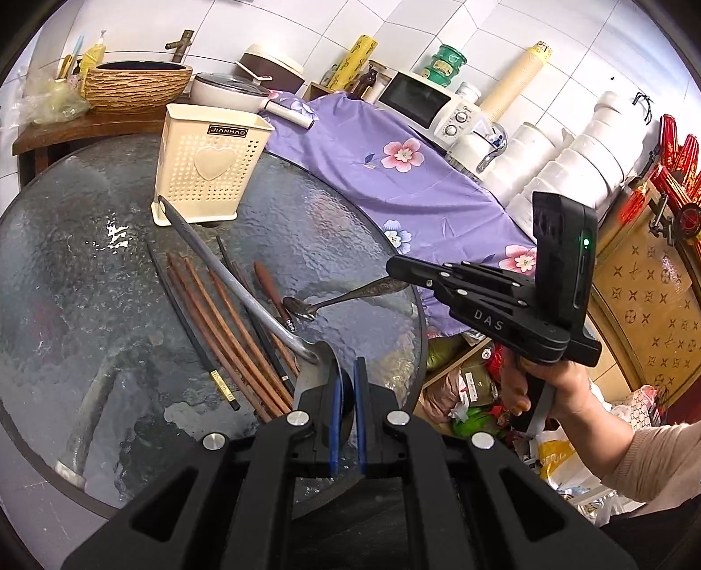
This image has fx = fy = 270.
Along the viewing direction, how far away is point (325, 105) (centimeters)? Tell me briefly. Close to 107.0 centimeters.
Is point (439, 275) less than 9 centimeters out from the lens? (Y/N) N
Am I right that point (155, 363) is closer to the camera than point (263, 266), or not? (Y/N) Y
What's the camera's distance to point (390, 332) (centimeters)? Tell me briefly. Looks like 39.9 centimeters.
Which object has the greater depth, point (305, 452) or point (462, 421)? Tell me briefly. point (462, 421)
